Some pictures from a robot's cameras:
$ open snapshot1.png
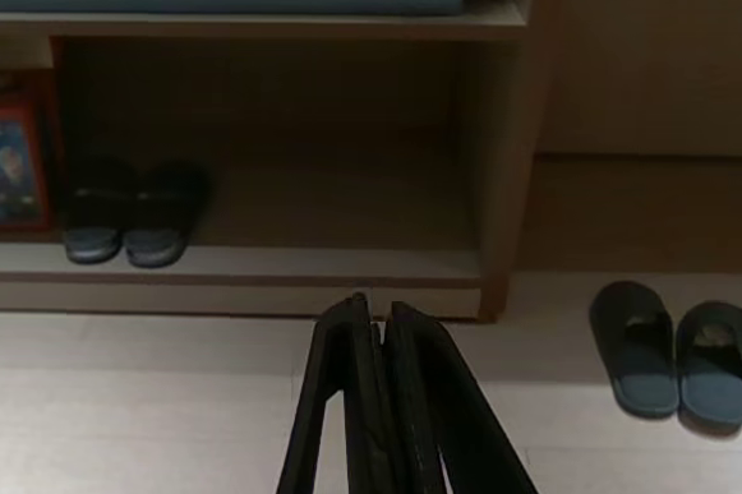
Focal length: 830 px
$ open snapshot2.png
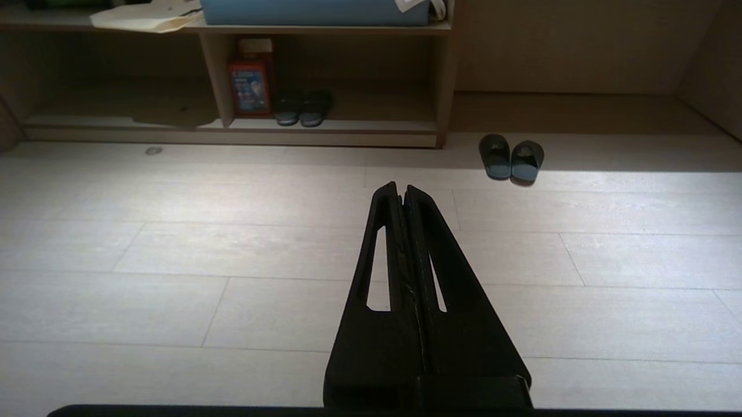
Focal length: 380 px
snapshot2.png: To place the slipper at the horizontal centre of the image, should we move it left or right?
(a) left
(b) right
a
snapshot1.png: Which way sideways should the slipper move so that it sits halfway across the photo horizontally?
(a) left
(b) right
a
